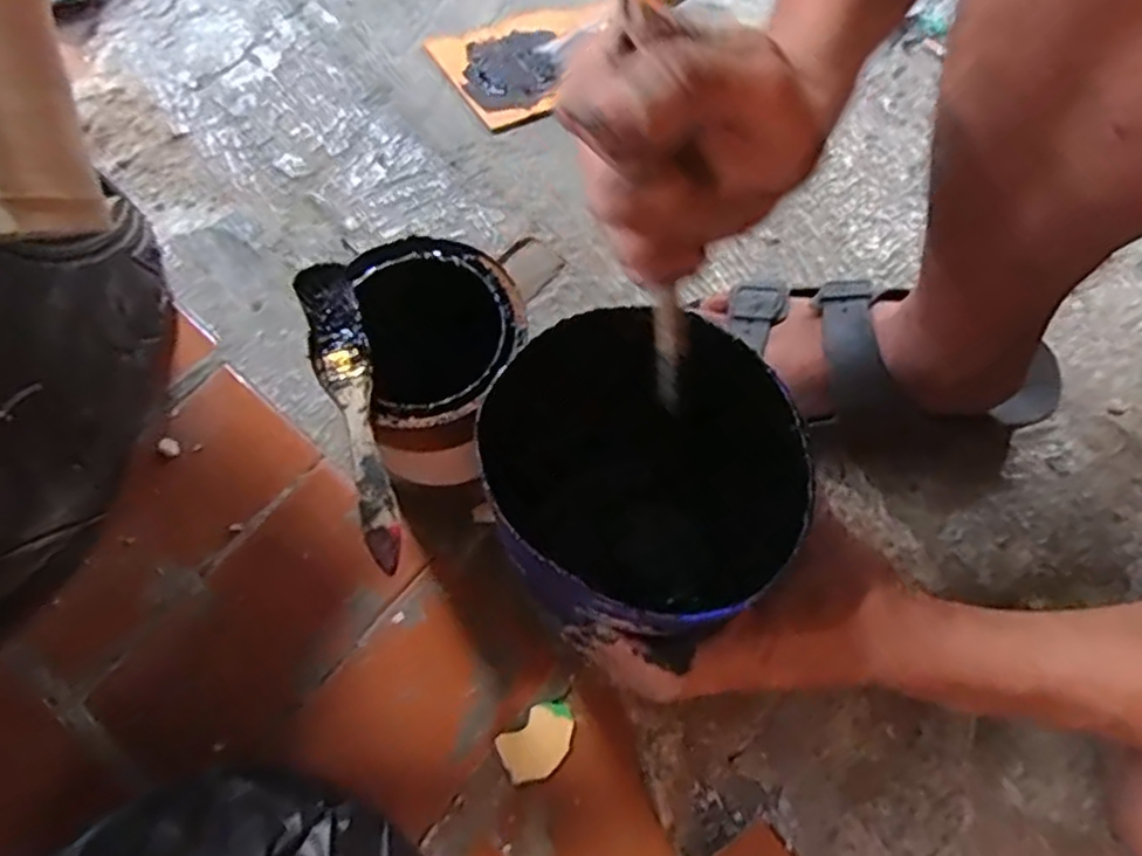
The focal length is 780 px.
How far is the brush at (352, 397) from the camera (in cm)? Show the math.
Edge pixels: (316, 263), (394, 573)
Physical span across the line of sight ≈ 15.1 cm
Span in the image = √((394 - 316)² + (573 - 263)²) = 320 px
Depth = focal length × physical span / span in the image = 780 × 15.1 / 320 = 36.8 cm
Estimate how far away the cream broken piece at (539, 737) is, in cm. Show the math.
Edge pixels: (506, 772), (573, 714)
Physical span across the line of sight ≈ 5.1 cm
Span in the image = √((573 - 506)² + (772 - 714)²) = 89 px
Depth = focal length × physical span / span in the image = 780 × 5.1 / 89 = 44.7 cm
